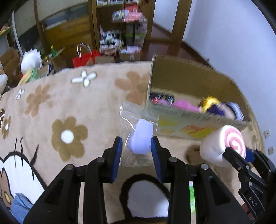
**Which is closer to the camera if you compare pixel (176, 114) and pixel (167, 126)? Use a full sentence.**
Between pixel (176, 114) and pixel (167, 126), the one that comes first in depth is pixel (176, 114).

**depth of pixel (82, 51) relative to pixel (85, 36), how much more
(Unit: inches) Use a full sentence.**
The front-to-back separation from pixel (85, 36) back to pixel (82, 51) is 5.6 inches.

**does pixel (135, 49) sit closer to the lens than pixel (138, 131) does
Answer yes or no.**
No.

